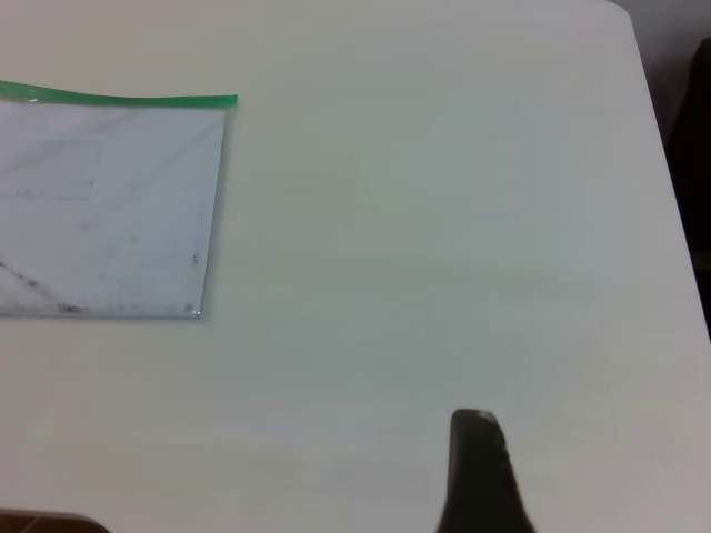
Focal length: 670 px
The camera's distance to the spot at pixel (344, 160) comes out to 612 millimeters.
From the lens, the bag at (112, 200) is about 576 millimeters away.
From the camera's viewpoint, the closer of the spot at pixel (519, 20) and the spot at pixel (384, 271) is the spot at pixel (384, 271).
Along the optical axis, the spot at pixel (453, 121) is offset behind the spot at pixel (202, 307) by 118 millimeters.
The distance from the camera to the spot at pixel (417, 445) is 475 millimeters.
The spot at pixel (384, 271) and the bag at (112, 200) sit about 239 millimeters from each other.
The scene depth at the spot at pixel (60, 92) is 640 millimeters.
